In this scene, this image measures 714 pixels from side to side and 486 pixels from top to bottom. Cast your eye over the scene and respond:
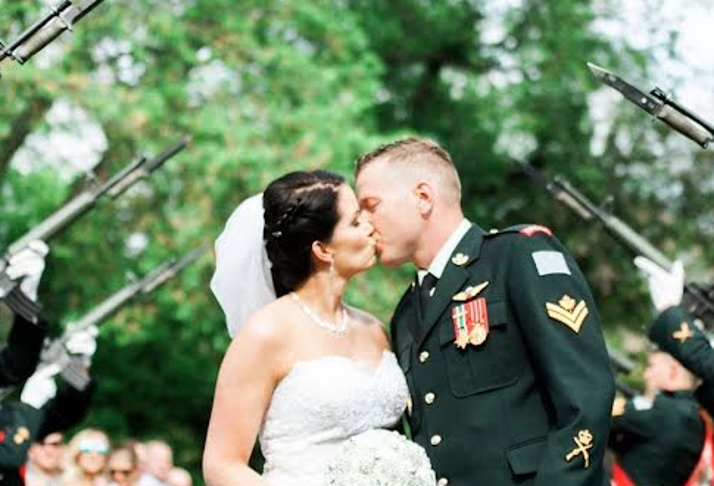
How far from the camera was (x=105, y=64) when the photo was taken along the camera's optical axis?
61.6 ft

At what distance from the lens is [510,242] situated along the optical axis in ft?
18.1

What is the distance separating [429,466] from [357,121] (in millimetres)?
15781

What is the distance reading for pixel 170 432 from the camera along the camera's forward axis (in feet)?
86.2

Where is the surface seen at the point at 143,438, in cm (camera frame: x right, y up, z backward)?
(-305, -278, -2636)

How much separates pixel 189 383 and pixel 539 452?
21.0 m

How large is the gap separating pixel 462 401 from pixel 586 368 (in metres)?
0.42

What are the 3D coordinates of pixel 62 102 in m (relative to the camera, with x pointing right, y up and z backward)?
(-2.95, 1.41, -18.38)

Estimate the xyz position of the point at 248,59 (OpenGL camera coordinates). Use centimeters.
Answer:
(-114, 192, -1917)

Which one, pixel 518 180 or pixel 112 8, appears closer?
pixel 112 8

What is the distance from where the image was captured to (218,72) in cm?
1910

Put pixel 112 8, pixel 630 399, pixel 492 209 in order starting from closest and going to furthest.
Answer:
pixel 630 399 → pixel 112 8 → pixel 492 209

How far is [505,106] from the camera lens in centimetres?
2447

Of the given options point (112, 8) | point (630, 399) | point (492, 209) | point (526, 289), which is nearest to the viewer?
point (526, 289)

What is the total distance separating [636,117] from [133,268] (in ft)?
26.1

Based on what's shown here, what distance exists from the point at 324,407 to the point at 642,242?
5.64 meters

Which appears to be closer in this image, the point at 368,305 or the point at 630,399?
the point at 630,399

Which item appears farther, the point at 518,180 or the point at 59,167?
the point at 518,180

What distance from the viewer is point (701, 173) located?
81.7 ft

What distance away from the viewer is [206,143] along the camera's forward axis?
18155mm

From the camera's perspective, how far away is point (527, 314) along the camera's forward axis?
5.30 meters

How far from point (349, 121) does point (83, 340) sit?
8139 mm

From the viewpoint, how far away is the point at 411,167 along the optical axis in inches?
221
